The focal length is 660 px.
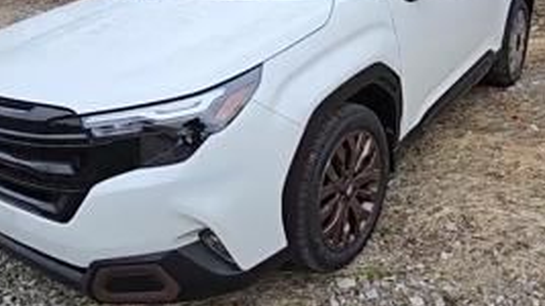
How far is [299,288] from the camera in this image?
9.22 ft

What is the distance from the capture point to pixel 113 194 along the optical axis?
213 centimetres

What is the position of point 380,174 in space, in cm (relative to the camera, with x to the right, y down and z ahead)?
(49, 9, 294)

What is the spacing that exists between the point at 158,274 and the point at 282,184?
527 millimetres

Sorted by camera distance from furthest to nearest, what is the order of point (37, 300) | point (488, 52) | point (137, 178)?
point (488, 52)
point (37, 300)
point (137, 178)

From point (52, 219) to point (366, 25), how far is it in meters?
1.47

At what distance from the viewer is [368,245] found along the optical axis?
3059mm

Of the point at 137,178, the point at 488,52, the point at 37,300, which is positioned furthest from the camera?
the point at 488,52

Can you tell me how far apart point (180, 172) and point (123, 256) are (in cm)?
35

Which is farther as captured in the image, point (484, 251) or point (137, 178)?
point (484, 251)

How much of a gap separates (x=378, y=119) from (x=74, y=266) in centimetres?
143

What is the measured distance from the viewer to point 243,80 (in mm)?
2213

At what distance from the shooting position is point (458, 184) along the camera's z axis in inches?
142

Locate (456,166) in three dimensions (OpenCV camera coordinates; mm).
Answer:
(1091, 76, 3827)

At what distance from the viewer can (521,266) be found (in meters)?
2.84

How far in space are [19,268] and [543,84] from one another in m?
4.18

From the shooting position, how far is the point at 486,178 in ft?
12.0

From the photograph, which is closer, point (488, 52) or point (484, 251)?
point (484, 251)

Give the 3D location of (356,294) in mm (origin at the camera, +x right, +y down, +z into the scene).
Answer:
(353, 586, 2737)

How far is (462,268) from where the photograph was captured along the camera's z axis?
286 centimetres

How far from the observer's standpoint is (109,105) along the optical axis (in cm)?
211

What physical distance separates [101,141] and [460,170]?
2334 mm
